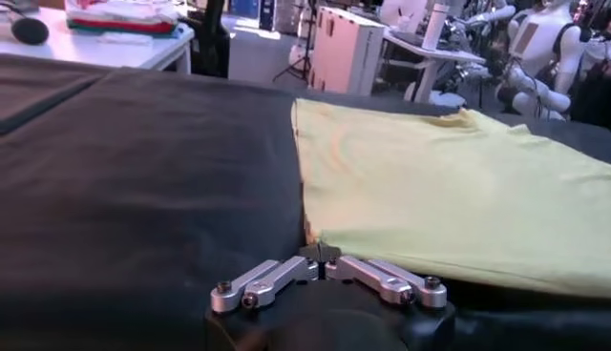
Work out which of pixel (254, 200) and pixel (127, 63) is closer to the camera.
Pretty sure it's pixel (254, 200).
Please identify which of pixel (341, 242) and pixel (137, 289) is nearest the camera.
Pixel (137, 289), by the look of it.
Give me the range from the camera to pixel (565, 278).
The depth is 31.3 cm.
Guess how far pixel (436, 240) is from the lens.
Around 34.5 cm.
Are the camera and pixel (471, 226) separated by more than 15 cm? Write 1 for yes and 0 for no.
1
